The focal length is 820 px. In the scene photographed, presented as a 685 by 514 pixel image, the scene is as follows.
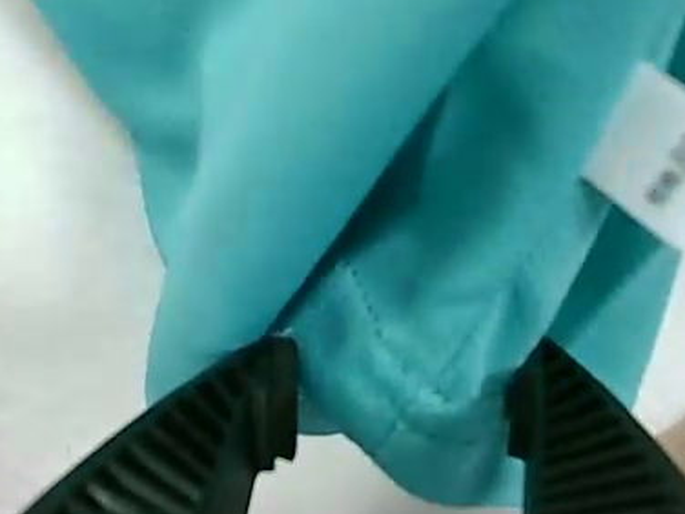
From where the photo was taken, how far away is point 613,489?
0.310 feet

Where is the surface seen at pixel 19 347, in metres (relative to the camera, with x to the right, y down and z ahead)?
(-0.071, 0.020, 0.182)

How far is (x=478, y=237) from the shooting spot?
0.129m

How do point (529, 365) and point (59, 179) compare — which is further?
point (59, 179)

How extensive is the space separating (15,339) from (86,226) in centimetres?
3.3

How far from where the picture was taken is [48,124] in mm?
161

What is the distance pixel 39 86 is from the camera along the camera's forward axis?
158mm

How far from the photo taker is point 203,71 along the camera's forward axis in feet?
0.479

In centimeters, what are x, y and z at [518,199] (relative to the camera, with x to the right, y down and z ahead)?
(2.7, -0.9, 12.5)

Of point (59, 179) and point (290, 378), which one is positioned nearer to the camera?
point (290, 378)

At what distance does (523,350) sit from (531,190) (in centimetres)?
2.5

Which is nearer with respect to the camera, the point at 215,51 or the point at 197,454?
the point at 197,454

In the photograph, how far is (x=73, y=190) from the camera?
16.7cm

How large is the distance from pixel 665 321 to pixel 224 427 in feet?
0.361

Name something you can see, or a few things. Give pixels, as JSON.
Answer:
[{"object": "white label", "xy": [684, 159]}, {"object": "teal hem", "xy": [407, 414]}]

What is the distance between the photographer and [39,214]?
0.554 feet

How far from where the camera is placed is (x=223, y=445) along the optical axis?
105 mm
